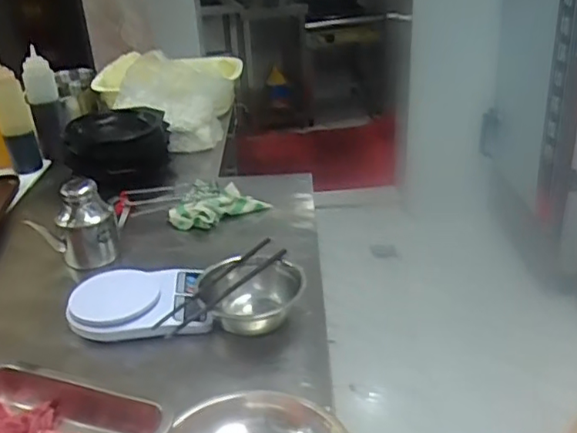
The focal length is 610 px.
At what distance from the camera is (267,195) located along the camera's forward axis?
1240 millimetres

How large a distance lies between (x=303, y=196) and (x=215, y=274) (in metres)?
0.467

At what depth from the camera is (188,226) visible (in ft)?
3.561

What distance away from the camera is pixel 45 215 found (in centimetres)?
134.2

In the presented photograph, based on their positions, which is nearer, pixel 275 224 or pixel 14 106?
pixel 275 224

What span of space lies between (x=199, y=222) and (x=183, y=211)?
35 millimetres

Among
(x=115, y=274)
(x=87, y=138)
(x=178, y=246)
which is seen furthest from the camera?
(x=87, y=138)

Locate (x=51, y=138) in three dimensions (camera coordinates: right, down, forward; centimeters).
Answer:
(-53.7, -17.8, 138.8)

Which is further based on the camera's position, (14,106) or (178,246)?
(14,106)

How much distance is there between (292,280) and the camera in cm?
85.6

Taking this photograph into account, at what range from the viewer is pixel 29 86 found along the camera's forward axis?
1.372 m

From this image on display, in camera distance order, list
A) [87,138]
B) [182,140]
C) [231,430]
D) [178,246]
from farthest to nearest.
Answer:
[182,140] > [87,138] > [178,246] > [231,430]

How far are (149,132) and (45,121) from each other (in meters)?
0.298

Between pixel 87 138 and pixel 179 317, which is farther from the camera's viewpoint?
pixel 87 138

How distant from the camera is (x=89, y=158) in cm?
125.4

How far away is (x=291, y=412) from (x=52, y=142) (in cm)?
99.3

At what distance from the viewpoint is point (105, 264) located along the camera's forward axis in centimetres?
99.6

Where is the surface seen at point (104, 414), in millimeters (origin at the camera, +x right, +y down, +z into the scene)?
(-203, 217, 673)

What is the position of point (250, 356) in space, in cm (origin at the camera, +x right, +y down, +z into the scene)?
(-4.9, 18.1, 79.4)

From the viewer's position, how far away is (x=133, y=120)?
128.8 cm

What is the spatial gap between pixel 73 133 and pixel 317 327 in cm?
71.4

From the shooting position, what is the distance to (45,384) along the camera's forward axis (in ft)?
2.295

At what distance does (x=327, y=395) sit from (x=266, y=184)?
1.967 feet
